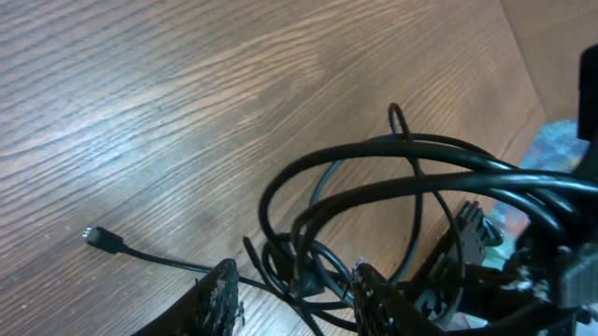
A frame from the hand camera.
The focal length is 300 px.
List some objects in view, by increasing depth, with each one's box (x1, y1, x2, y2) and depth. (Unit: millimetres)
1. black cable: [121, 246, 269, 291]; 271 mm
2. black cable: [388, 104, 454, 286]; 430 mm
3. cardboard box: [502, 0, 598, 121]; 631 mm

